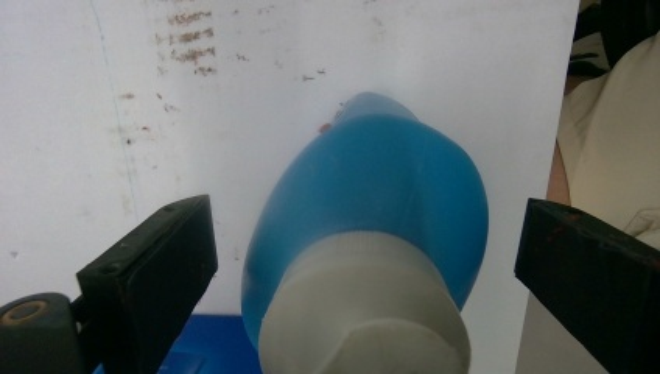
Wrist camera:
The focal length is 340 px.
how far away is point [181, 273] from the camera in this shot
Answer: 7.9 cm.
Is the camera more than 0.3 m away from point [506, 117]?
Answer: No.
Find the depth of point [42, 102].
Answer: 22.8 cm.
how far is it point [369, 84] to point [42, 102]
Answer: 22.1 cm.
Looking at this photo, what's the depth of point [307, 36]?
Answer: 20.5 cm.
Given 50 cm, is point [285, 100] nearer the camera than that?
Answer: Yes.
